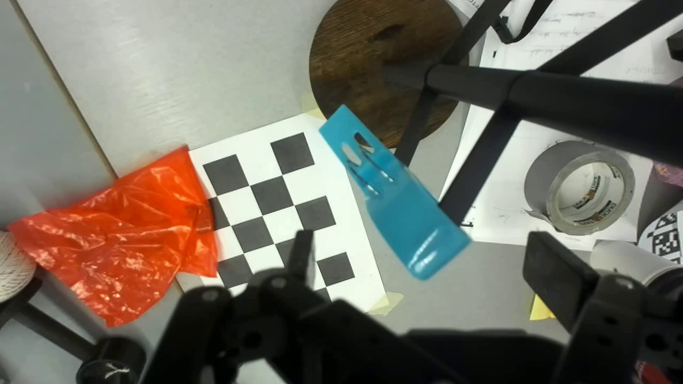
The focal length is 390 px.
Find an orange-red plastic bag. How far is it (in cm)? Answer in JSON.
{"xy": [114, 243], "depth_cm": 43.8}
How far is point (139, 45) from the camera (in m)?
0.39
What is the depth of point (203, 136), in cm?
42.9
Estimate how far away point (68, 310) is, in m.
0.48
